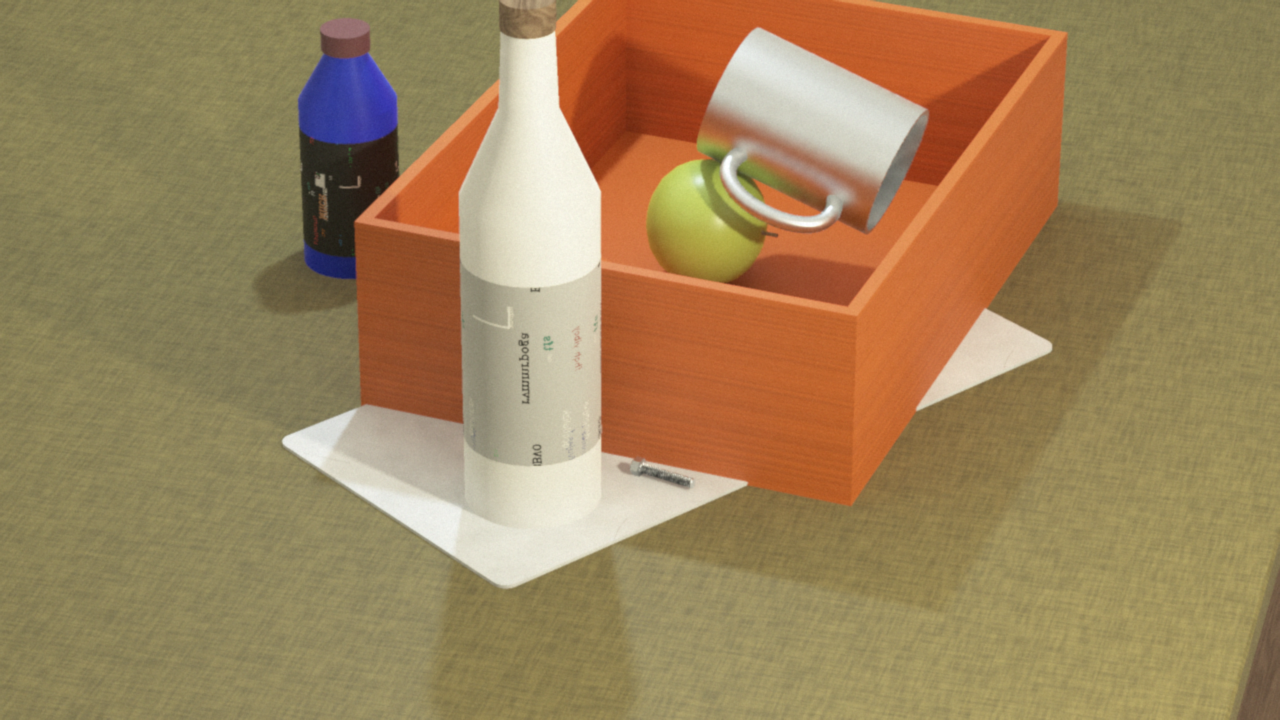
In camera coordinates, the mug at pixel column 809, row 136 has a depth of 7.9 feet.
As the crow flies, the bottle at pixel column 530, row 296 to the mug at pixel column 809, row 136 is 1.0 feet.
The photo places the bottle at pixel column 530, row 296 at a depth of 7.1 feet.
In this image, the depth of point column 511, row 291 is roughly 7.1 feet.
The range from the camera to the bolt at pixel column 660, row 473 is 7.5 feet.
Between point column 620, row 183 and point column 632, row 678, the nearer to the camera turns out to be point column 632, row 678.
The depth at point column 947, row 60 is 8.4 feet.
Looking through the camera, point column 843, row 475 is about 7.4 feet away.
